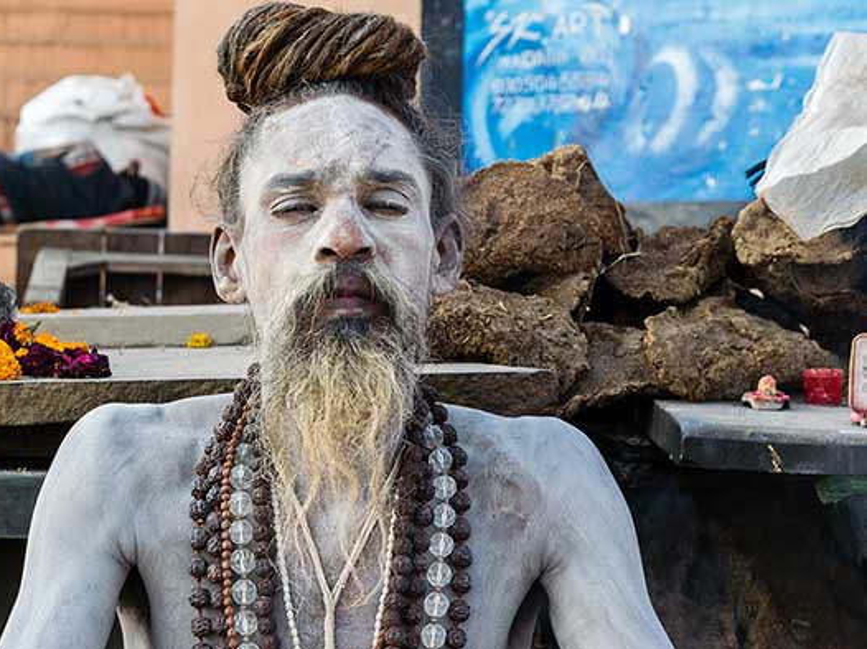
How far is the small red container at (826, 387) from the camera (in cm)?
365.8
